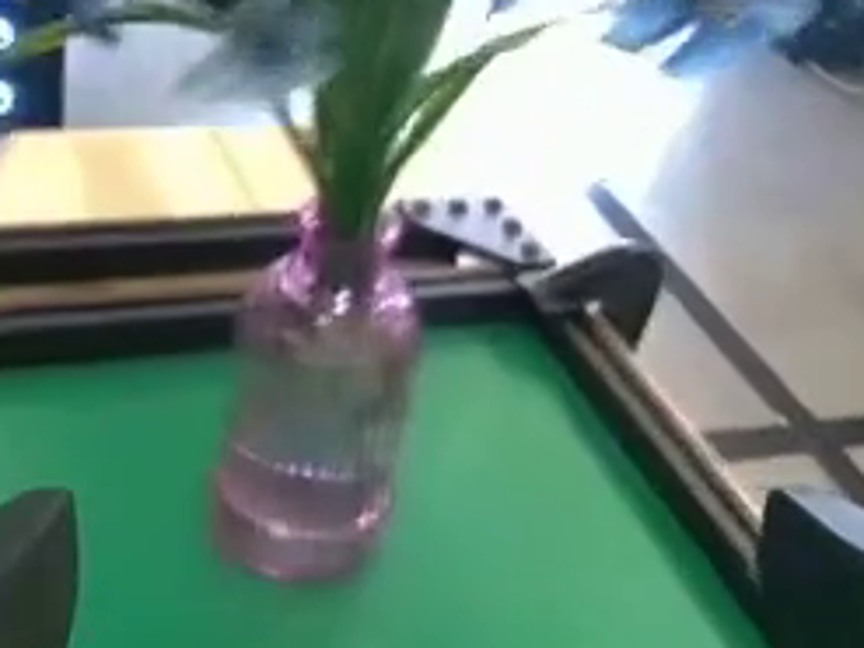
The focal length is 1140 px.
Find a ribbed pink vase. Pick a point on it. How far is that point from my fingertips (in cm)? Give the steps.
Where the fingertips would meet: pixel (451, 547), depth ≈ 10.9 cm
Ribbed pink vase: pixel (327, 316), depth ≈ 33.7 cm
Forward = object depth − fingertip depth = 33.7 − 10.9 = 22.8 cm
Right of the fingertips ≈ -1.5 cm
Down from the fingertips ≈ -2.9 cm
Distance = √(forward² + right² + down²) = √(22.8² + (-1.5)² + (-2.9)²) = 23.0 cm
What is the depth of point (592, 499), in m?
0.445
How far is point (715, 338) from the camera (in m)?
2.078
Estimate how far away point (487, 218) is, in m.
0.555
